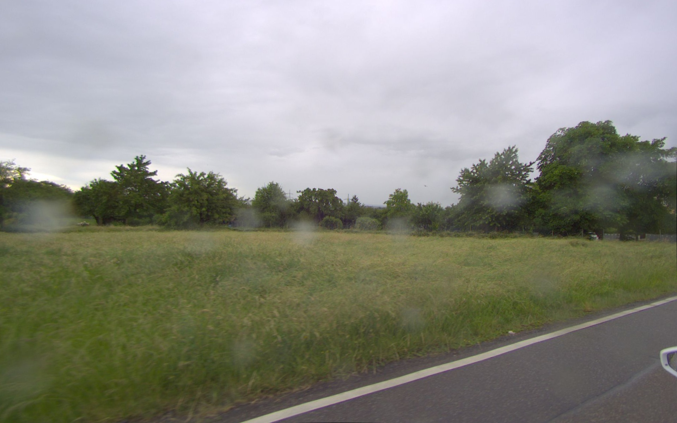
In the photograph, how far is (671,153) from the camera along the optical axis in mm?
28216

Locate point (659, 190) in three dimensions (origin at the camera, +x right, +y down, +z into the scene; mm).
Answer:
(30731, -2193, 33465)

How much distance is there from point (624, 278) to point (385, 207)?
48.0 metres

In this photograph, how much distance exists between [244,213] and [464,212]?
1279 inches

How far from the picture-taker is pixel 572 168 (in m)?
29.9

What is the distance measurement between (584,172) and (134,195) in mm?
46283

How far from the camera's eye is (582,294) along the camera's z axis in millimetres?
6891

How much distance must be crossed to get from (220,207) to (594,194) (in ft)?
119

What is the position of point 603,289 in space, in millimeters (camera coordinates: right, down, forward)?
(5543, 1530, 7335)

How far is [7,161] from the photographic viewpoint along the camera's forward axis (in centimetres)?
3155

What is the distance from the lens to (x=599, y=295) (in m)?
6.98

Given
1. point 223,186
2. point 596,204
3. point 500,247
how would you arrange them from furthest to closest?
point 223,186 > point 596,204 > point 500,247

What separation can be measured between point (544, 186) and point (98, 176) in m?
52.6

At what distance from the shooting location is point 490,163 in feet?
114

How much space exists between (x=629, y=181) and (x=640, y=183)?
0.91 metres

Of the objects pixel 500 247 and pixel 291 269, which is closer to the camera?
pixel 291 269

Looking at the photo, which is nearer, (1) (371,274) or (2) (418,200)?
(1) (371,274)

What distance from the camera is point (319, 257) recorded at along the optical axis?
9385 millimetres

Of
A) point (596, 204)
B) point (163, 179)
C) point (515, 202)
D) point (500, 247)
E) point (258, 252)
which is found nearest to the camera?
point (258, 252)

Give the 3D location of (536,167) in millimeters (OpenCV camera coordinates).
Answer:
(20070, -4612, 35709)

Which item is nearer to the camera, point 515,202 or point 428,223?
point 515,202

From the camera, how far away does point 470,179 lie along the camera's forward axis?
119 feet

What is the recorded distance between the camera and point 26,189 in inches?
1259
